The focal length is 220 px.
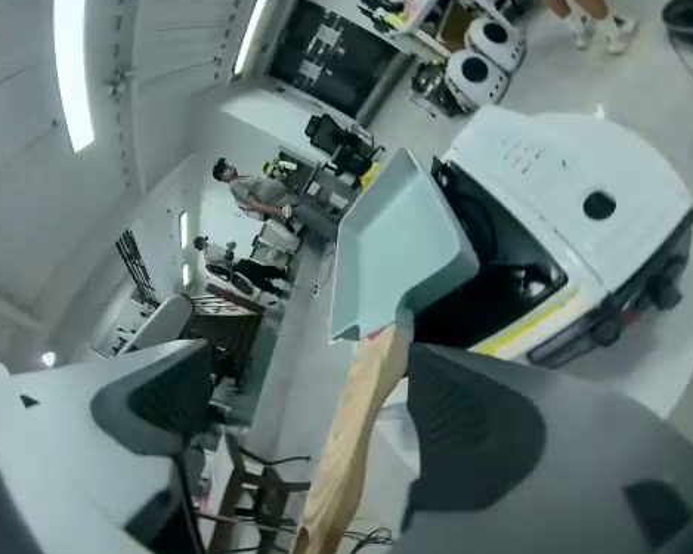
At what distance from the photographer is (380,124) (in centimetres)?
329.6

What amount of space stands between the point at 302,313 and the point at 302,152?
7.080 feet

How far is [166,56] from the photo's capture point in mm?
1167

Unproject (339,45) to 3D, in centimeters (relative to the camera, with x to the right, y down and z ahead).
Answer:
(4.0, -443.1, 297.1)

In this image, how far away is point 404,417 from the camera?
11.06 inches

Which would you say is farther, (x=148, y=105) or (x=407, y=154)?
(x=148, y=105)

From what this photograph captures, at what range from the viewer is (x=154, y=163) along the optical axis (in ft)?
6.882

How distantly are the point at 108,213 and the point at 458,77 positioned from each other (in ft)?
11.954

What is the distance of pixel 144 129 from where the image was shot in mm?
1561

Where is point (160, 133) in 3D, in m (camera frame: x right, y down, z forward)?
(-2.362, -1.792, 1.888)

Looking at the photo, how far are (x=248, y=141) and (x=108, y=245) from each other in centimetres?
230.0

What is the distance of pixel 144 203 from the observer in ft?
6.716

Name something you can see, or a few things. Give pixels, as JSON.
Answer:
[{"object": "pan", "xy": [399, 241]}, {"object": "handle", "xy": [345, 455]}]

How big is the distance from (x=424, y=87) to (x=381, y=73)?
10.535ft

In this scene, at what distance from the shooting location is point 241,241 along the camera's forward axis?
4227 millimetres

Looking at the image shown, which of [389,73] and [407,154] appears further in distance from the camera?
[389,73]

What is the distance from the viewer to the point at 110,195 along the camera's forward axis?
157.9 cm
